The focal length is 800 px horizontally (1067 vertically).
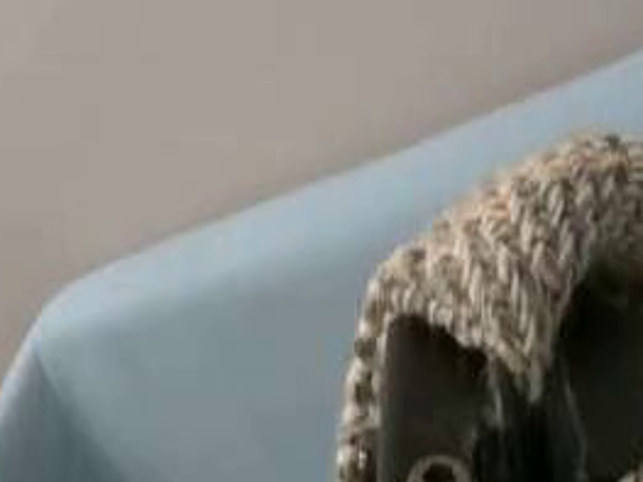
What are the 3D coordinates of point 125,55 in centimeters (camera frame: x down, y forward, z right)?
(-17.4, 105.6, -24.1)

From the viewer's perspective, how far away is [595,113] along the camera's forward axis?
0.56 metres

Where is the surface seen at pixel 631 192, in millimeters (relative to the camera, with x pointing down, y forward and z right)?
(-5, 110, 45)

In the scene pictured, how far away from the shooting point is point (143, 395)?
1.15m

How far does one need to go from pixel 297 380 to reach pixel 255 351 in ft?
0.21

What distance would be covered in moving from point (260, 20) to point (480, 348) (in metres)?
0.81

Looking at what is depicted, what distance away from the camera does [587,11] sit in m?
0.65

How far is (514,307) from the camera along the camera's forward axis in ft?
0.33

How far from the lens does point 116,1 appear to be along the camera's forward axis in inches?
40.31

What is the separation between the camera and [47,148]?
127.3 cm

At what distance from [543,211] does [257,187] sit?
907 millimetres

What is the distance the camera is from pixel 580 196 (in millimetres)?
108

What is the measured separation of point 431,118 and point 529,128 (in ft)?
0.62

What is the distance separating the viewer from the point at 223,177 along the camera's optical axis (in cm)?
104.2

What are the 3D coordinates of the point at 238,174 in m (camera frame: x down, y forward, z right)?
(-0.060, 1.021, -0.099)

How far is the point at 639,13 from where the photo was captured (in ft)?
2.03
